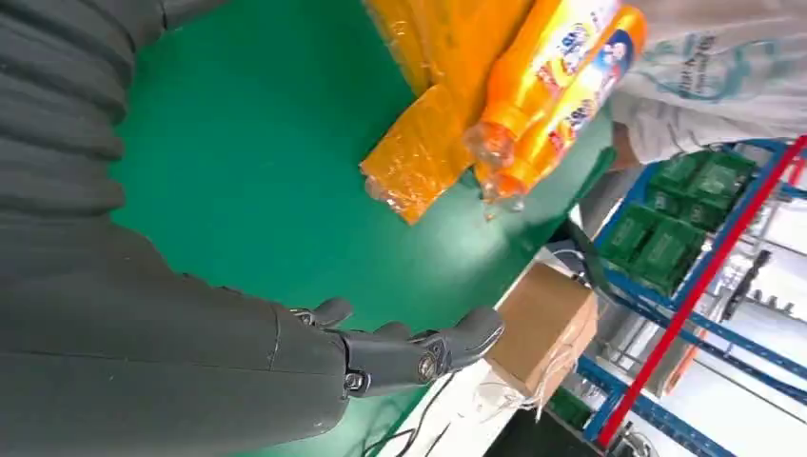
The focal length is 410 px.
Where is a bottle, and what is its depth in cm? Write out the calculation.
Position in the image: (533, 71)
Edge pixels: (507, 51), (564, 90)
Size in the image = sqrt((564 - 507)**2 + (90 - 51)**2) = 69 px
True size ~ 7.5 cm
Distance = focal length * true size / size in the image = 410 * 7.5 / 69 = 44.6 cm
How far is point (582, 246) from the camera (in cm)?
76.4
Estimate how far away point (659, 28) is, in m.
0.528
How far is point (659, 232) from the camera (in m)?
2.235
